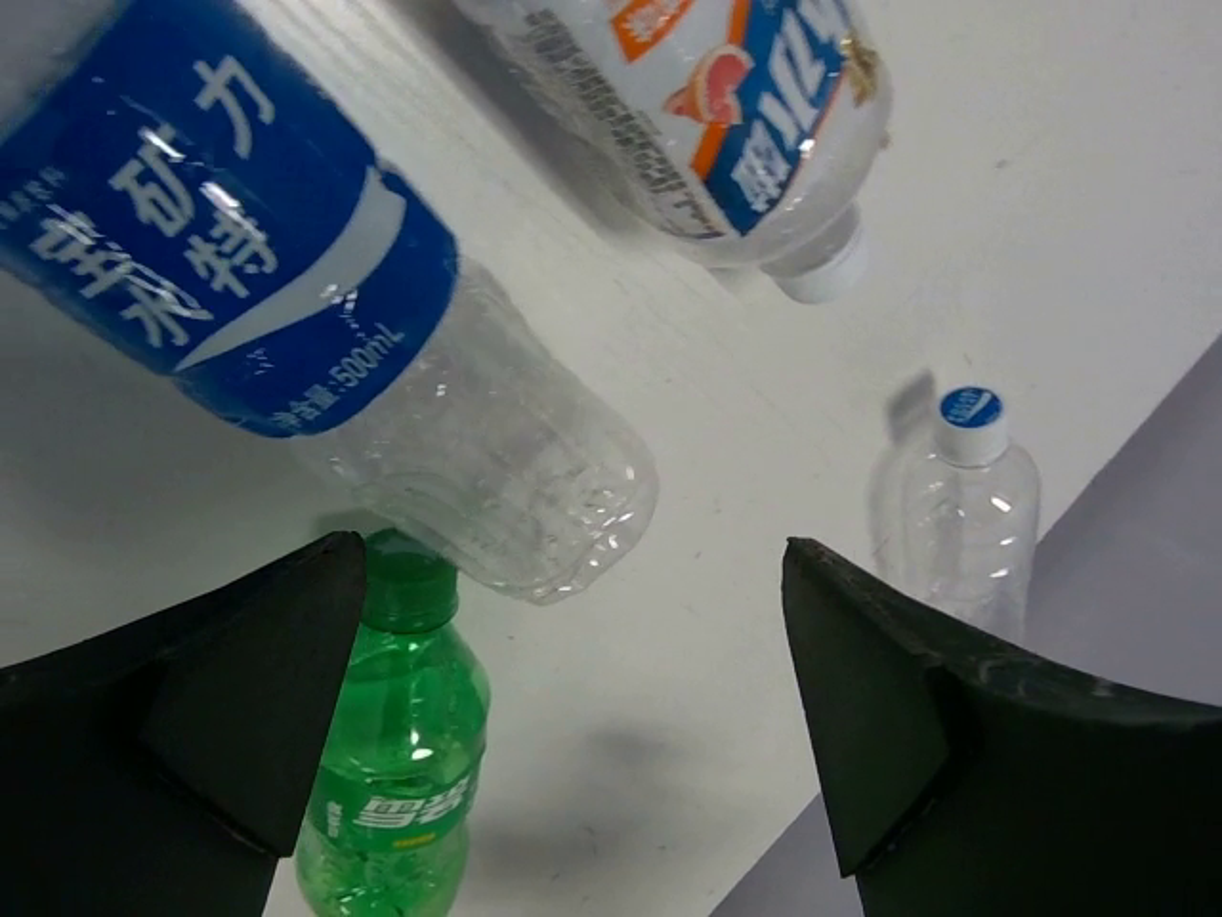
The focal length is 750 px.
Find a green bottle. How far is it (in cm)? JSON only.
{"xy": [384, 831], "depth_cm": 23.1}
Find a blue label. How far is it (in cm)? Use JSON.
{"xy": [197, 205], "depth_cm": 11.4}
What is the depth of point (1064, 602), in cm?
54.9
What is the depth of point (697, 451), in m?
0.301
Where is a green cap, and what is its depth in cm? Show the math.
Pixel: (413, 581)
Endpoints: (409, 631), (412, 540)
Apparent size = √((412 - 409)² + (631 - 540)²) = 91 px
Physical size ≈ 2.7 cm
Depth = focal length · physical size / apparent size = 750 · 2.7 / 91 = 22.3 cm
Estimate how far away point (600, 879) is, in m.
0.459
